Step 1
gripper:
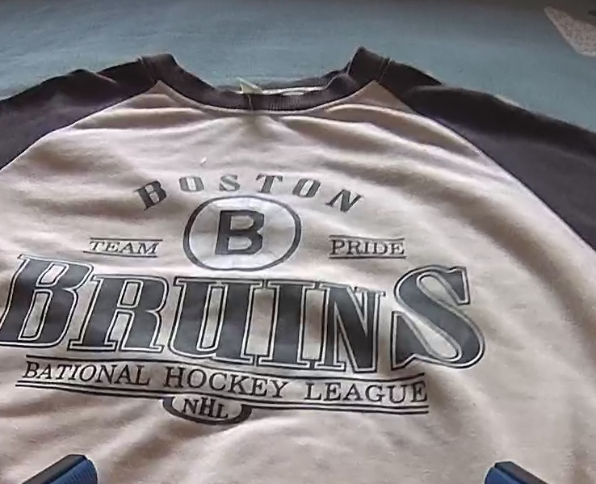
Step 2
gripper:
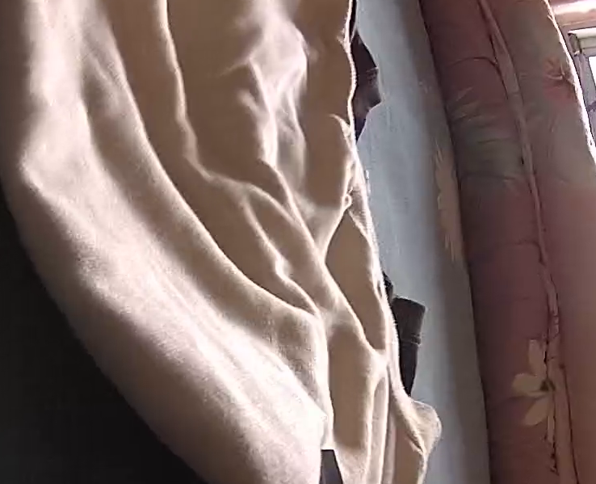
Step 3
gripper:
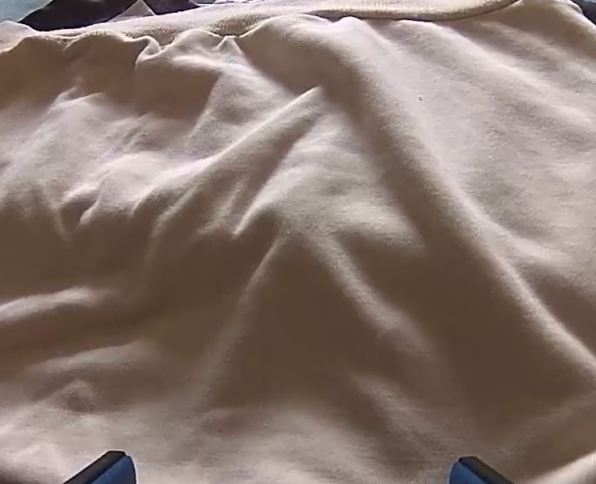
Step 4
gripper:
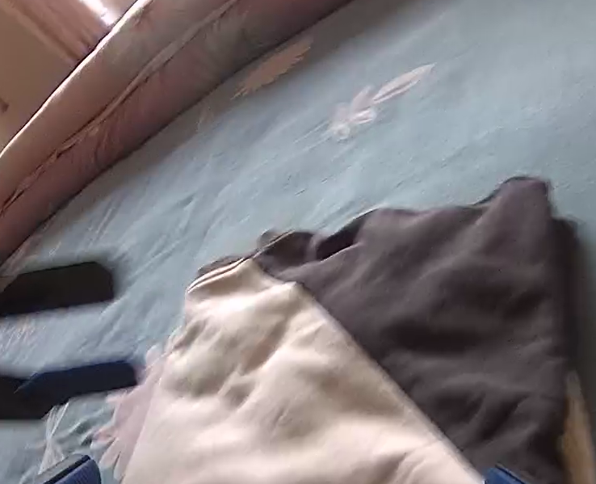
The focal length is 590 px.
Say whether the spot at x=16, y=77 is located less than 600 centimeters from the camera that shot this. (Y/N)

Y

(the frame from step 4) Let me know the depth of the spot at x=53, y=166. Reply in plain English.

The estimated depth of the spot at x=53, y=166 from the camera is 128 centimeters.

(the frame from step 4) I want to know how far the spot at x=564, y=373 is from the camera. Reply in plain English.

By my estimate, the spot at x=564, y=373 is 19 centimeters from the camera.

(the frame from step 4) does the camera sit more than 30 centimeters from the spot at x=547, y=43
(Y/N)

Y

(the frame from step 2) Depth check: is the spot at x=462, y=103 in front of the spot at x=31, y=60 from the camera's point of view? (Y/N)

N

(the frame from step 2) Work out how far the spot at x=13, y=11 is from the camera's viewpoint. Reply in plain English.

From where the picture was taken, the spot at x=13, y=11 is about 11 centimeters away.

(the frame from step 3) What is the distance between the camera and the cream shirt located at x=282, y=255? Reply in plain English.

The cream shirt located at x=282, y=255 lies at roughly 19 centimeters from the camera.

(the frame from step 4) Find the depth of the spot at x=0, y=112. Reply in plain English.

The depth at the spot at x=0, y=112 is 264 centimeters.

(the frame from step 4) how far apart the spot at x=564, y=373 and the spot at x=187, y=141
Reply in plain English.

Measured in 3D, the distance from the spot at x=564, y=373 to the spot at x=187, y=141 is 79 centimeters.

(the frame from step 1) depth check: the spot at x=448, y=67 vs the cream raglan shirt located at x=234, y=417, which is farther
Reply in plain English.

Comparing how far the spot at x=448, y=67 and the cream raglan shirt located at x=234, y=417 are from the camera, the farther is the spot at x=448, y=67.

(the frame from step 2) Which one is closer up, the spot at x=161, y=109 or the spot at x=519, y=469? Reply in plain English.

Of the spot at x=161, y=109 and the spot at x=519, y=469, the lower depth value goes to the spot at x=161, y=109.

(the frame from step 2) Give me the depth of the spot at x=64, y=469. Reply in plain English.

The spot at x=64, y=469 lies at roughly 13 centimeters from the camera.

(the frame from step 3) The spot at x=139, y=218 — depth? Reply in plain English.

The depth of the spot at x=139, y=218 is 21 centimeters.

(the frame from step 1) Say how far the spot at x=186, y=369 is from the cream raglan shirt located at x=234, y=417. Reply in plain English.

The segment joining the spot at x=186, y=369 and the cream raglan shirt located at x=234, y=417 has a length of 3 centimeters.

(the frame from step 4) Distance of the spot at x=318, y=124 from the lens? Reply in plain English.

From the lens, the spot at x=318, y=124 is about 60 centimeters away.

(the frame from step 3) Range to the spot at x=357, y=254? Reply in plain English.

The depth at the spot at x=357, y=254 is 18 centimeters.

